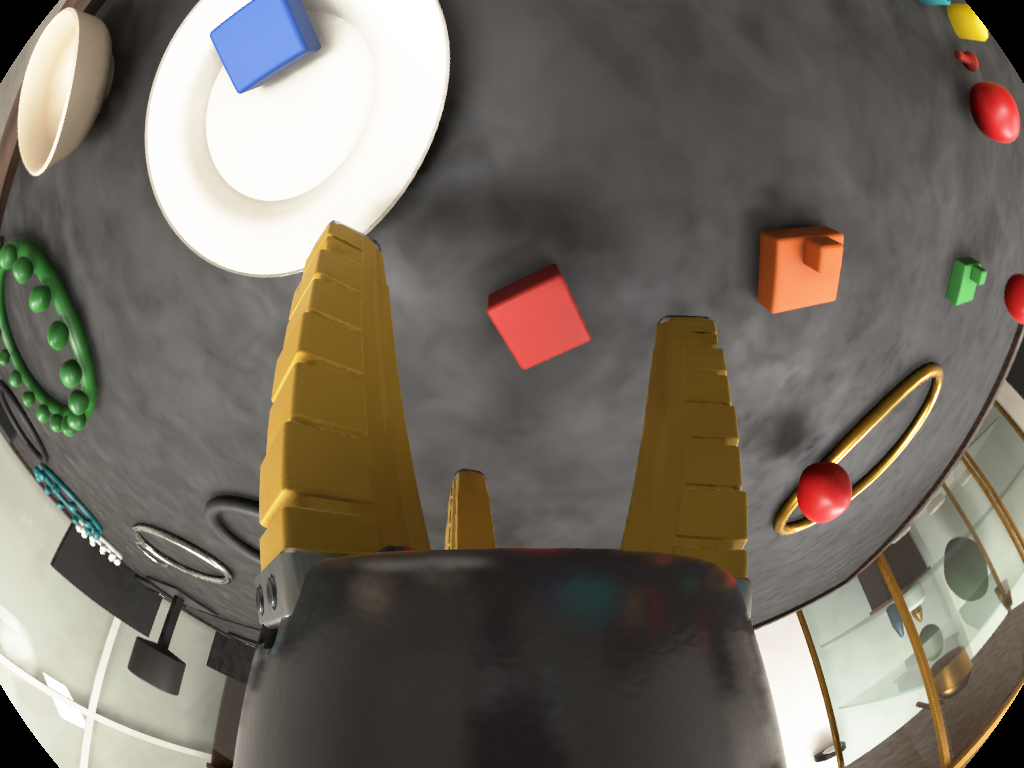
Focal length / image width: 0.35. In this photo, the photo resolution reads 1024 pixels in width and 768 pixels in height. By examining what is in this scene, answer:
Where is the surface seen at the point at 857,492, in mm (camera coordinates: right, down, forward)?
(425, 133, 278)

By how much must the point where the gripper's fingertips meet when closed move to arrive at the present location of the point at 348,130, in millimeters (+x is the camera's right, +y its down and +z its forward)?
(-60, -92, -31)

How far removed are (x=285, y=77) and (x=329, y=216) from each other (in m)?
0.07

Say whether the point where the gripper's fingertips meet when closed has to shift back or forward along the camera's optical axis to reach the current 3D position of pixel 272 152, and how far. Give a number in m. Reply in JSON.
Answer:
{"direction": "back", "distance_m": 0.031}

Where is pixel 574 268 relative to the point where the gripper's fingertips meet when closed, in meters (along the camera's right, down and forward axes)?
(0.031, -0.044, 0.014)

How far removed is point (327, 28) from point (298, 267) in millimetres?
103

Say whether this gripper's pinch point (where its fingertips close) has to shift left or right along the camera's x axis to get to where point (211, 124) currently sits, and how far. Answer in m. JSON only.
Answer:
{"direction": "left", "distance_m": 0.132}

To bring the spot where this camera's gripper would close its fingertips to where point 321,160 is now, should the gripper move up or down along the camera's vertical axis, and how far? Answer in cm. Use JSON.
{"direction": "up", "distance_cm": 8.4}

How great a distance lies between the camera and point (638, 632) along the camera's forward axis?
0.082 ft

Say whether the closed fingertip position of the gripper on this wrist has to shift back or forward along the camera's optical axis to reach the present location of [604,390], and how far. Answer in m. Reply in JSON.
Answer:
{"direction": "forward", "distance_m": 0.054}

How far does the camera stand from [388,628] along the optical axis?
0.98 inches

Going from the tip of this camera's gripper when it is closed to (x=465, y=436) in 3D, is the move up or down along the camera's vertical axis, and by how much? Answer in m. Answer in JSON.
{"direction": "down", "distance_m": 0.038}

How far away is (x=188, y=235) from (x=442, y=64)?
5.26 inches

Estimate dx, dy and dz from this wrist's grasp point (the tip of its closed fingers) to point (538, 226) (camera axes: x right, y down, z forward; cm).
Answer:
(1.4, -5.8, 0.2)

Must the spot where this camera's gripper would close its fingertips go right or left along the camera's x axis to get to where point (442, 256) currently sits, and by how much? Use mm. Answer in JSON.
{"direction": "left", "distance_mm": 26}

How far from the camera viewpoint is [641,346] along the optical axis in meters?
0.17

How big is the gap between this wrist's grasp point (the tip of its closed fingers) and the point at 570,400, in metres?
0.07

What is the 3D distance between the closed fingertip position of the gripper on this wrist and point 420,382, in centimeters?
6.6

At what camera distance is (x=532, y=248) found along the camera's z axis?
0.471 ft

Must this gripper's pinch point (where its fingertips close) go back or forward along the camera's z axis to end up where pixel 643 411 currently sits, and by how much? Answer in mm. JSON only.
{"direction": "forward", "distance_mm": 64}
